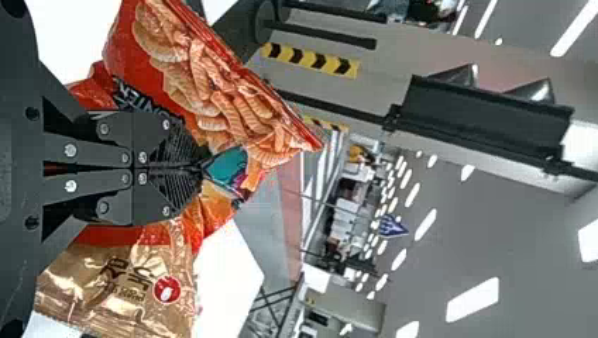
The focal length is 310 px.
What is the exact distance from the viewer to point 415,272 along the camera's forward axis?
6371mm

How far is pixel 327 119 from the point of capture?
2716mm

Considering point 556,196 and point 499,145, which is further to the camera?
point 556,196

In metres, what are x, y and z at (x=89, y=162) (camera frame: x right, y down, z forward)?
(-0.103, -0.002, 0.149)

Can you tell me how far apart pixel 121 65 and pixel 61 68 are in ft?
0.847

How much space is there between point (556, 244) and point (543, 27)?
3108 millimetres

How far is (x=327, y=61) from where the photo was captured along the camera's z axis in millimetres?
2377

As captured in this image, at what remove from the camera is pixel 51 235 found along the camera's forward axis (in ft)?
0.448

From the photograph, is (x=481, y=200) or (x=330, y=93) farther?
(x=481, y=200)

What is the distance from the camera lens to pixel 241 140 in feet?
0.828

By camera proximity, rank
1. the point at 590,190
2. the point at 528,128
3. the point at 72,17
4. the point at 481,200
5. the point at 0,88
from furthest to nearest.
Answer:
1. the point at 481,200
2. the point at 590,190
3. the point at 528,128
4. the point at 72,17
5. the point at 0,88

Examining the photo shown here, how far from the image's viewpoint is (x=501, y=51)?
2397mm

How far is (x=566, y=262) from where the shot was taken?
94.19 inches

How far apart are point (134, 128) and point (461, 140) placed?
1.774 m

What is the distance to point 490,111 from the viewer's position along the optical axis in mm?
1556

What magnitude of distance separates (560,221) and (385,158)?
7602 mm

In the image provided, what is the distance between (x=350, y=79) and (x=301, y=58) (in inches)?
16.99

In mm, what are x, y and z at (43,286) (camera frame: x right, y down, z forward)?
(-179, 83, 211)

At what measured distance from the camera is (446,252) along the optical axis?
5.053 metres

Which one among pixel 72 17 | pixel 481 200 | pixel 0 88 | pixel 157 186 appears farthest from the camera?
pixel 481 200

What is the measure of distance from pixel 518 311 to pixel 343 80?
101.45 inches

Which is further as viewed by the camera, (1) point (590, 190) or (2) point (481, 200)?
(2) point (481, 200)

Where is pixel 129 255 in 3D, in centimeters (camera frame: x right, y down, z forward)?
(-12.9, 6.7, 23.1)
